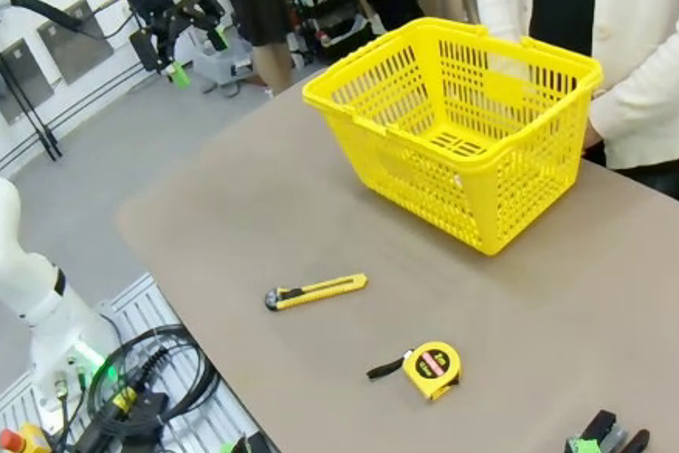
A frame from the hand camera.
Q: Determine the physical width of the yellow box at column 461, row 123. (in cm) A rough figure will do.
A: 39 centimetres
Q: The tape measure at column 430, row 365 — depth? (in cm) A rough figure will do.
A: 62 centimetres
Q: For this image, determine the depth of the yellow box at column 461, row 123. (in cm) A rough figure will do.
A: 91 centimetres
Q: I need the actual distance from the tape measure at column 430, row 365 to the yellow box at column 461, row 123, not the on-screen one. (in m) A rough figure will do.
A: 0.46 metres
